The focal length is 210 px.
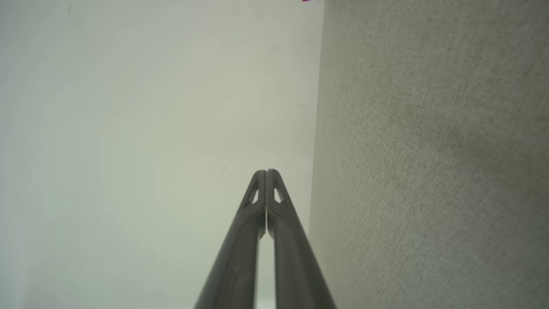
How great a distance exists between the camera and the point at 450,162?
128mm

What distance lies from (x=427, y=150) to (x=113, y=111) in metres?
0.49

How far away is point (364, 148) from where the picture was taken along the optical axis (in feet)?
0.76

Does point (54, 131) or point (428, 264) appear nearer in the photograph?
point (428, 264)

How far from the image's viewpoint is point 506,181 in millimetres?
99

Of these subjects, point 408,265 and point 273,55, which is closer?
point 408,265

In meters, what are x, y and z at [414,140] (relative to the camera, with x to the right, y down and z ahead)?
(0.105, -0.022, 0.156)

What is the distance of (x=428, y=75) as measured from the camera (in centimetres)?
14.1

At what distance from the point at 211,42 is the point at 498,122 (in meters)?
0.42

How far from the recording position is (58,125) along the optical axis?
393 millimetres

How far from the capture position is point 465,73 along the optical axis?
115mm

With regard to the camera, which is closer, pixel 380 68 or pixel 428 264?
pixel 428 264

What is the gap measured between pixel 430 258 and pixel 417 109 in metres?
0.11

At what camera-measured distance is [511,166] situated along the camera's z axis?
0.10 meters

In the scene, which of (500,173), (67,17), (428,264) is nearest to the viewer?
(500,173)

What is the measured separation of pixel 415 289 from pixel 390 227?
0.171 ft

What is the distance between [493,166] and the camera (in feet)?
0.34

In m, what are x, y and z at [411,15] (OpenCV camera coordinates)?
(0.101, -0.115, 0.152)

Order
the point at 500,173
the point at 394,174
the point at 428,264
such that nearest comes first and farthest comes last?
the point at 500,173 < the point at 428,264 < the point at 394,174

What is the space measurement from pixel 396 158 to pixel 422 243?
0.229ft

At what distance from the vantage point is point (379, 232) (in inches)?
8.27

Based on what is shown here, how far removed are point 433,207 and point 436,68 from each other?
0.09 metres

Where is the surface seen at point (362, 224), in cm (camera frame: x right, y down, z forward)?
(10.1, 6.3, 24.4)
